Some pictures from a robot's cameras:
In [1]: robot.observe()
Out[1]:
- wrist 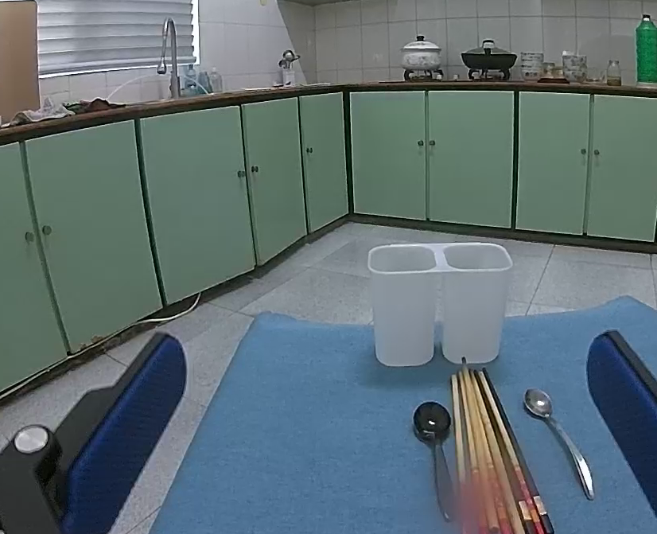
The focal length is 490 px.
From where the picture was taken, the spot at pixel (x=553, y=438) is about 39.7 cm away.
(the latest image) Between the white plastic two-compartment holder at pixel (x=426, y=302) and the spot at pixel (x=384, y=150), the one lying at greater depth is the spot at pixel (x=384, y=150).
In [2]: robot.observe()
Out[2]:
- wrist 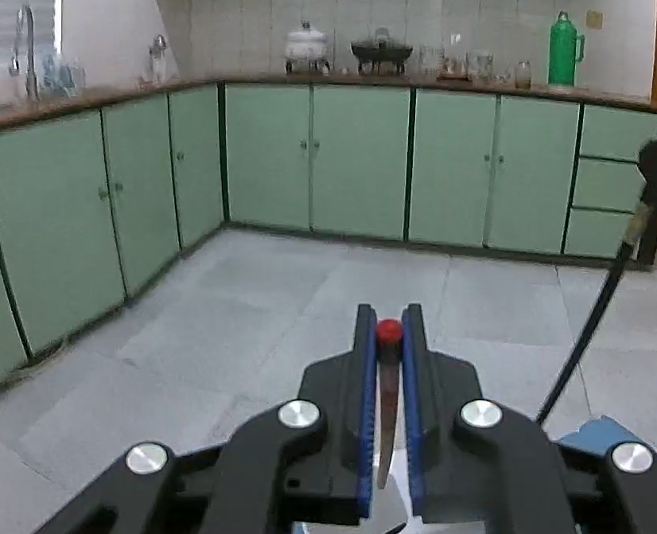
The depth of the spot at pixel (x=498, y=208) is 205.8 cm.
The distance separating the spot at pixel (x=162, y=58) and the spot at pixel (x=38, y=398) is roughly 188.0 cm.
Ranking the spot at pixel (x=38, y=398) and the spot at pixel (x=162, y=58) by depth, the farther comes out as the spot at pixel (x=162, y=58).
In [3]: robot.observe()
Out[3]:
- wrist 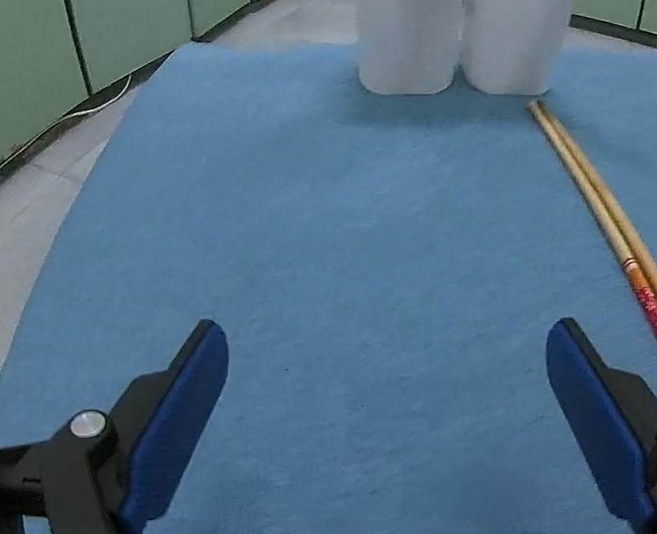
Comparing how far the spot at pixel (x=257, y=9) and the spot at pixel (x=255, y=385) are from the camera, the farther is the spot at pixel (x=257, y=9).
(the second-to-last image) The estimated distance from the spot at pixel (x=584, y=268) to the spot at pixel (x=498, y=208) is 51.1 cm.
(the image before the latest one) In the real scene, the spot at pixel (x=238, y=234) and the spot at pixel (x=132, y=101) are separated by 99.9 cm, point to point.
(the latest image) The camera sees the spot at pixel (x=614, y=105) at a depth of 29.3 cm.
